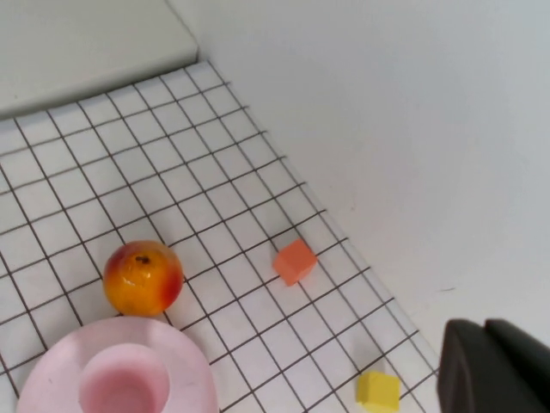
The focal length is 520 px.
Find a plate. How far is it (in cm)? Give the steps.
Pixel: (185, 366)
Edges: (37, 364), (208, 364)
Span in pixels = 208 − 37 = 171 px
Physical span ≈ 17.2 cm
Distance from the camera = focal length × physical span ÷ span in pixels = 520 × 17.2 ÷ 171 = 52.3 cm
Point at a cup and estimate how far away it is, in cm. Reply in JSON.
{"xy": [121, 387], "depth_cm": 51.9}
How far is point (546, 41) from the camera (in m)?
0.36
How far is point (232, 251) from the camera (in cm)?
65.6
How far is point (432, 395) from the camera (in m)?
0.62
